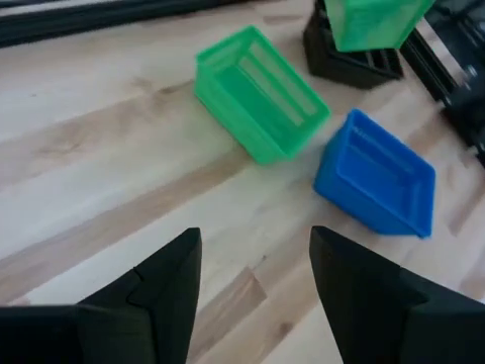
**If a hand at the photo's centre reaches for the blue basket seen at (376, 178), does it go left or right? Format: JSON**
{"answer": "right"}

**If this photo were printed on thin paper, held up to a light and viewed from the back, on which side would the blue basket seen at (376, 178) be: left or right? Format: JSON**
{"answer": "left"}

